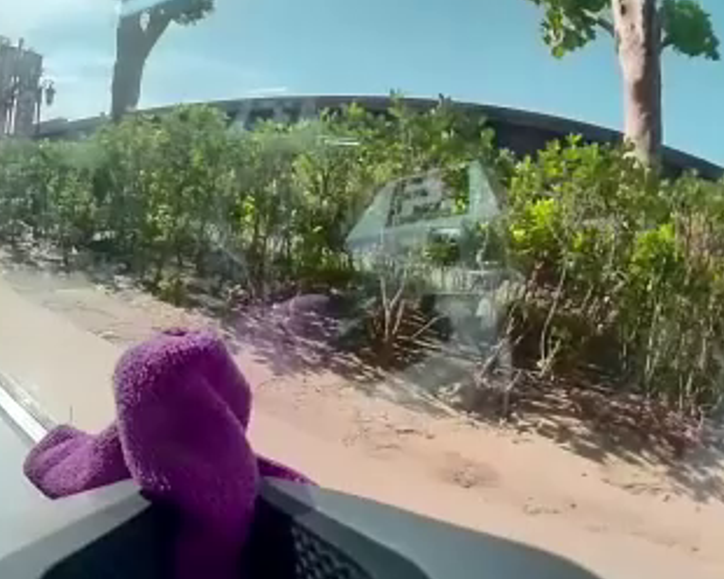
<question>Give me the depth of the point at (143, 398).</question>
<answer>~73 mm</answer>
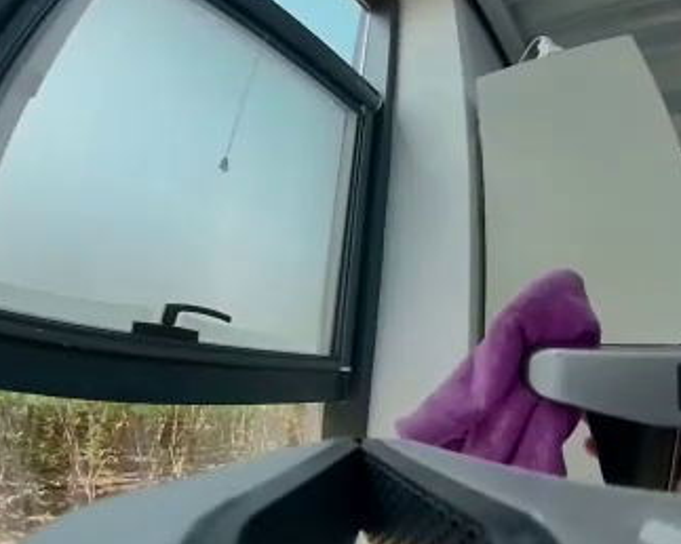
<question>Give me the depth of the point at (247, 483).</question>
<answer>~74 mm</answer>
